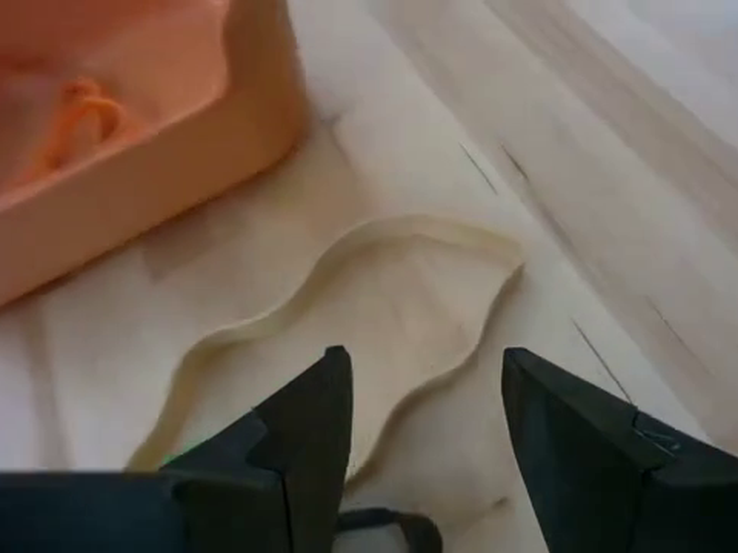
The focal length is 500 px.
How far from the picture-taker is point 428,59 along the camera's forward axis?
0.213m

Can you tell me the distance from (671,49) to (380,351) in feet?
0.537

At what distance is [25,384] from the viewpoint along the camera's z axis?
0.182 metres

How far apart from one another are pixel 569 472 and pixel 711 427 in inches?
3.51

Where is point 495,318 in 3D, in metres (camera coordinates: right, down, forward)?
(0.041, 0.014, 0.159)

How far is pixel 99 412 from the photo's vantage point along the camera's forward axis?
17.2 centimetres

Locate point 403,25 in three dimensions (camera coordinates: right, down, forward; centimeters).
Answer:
(1.6, -11.3, 22.5)

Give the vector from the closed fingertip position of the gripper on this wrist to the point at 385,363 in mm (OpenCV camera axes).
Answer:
(-8, 8, 51)

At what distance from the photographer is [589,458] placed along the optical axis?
68 millimetres

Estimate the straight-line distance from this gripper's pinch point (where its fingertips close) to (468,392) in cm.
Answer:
4.8

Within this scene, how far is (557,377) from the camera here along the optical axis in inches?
3.46

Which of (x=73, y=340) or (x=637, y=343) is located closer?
(x=637, y=343)

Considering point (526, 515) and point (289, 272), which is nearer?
point (526, 515)

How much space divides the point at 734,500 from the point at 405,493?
0.359 ft

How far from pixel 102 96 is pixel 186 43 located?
46 millimetres

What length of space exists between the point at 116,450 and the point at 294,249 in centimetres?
9.0

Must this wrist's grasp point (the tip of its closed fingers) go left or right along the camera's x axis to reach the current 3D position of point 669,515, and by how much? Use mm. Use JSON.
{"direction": "right", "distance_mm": 19}

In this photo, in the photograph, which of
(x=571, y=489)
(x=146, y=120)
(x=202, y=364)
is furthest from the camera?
(x=146, y=120)

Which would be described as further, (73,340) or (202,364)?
(73,340)

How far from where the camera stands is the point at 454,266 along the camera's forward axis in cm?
17.0

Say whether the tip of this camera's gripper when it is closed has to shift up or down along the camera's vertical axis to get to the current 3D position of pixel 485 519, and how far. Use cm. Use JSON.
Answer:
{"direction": "down", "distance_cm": 4.7}

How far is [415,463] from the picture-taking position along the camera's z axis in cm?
14.5

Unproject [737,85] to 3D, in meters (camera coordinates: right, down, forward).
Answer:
(0.136, -0.071, 0.178)

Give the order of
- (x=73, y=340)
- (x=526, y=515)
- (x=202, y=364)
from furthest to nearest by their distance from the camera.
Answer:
(x=73, y=340)
(x=202, y=364)
(x=526, y=515)

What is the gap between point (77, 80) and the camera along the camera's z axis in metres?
0.242

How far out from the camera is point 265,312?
169mm

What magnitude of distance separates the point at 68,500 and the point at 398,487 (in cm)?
12.1
